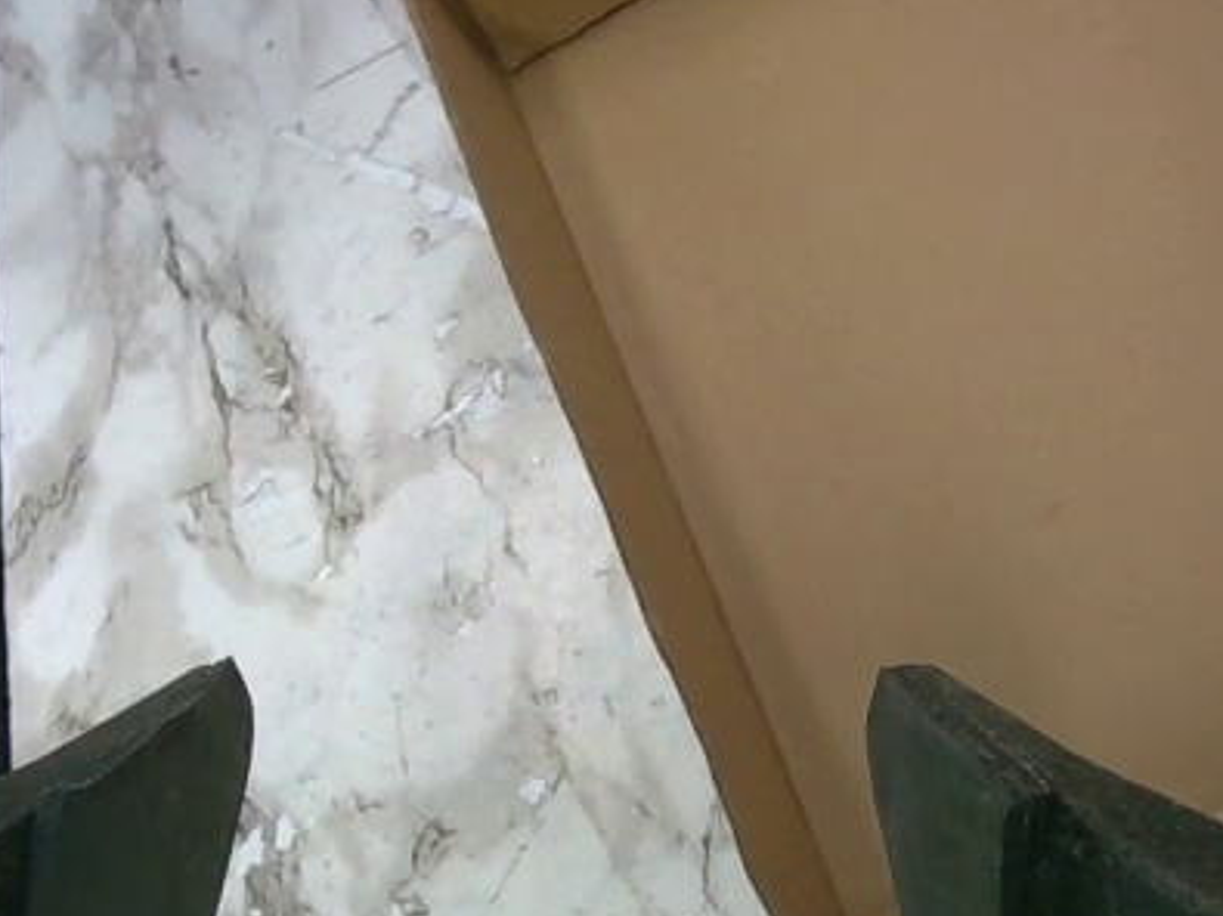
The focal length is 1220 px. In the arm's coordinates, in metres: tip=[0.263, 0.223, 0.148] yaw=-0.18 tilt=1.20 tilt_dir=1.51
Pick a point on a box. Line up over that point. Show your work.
Box: pixel (1044, 215)
Where the gripper would land: (701, 759)
Offset right in the image ≈ 0.076 m
Offset up in the image ≈ 0.128 m
Image right, in the arm's axes = (cos(yaw), sin(yaw)) = (cos(-0.18), sin(-0.18)) = (0.984, -0.179)
Image up, in the arm's axes = (-sin(yaw), cos(yaw)) = (0.179, 0.984)
Move = offset right × image right + offset up × image up = 0.076 × (0.984, -0.179) + 0.128 × (0.179, 0.984) = (0.098, 0.112) m
Target = tip + move = (0.263, 0.223) + (0.098, 0.112) = (0.361, 0.335) m
Distance to move = √(0.098² + 0.112²) = 0.149 m
Lined up before the move (within 0.02 m)? 0.149 ≥ 0.02, so no
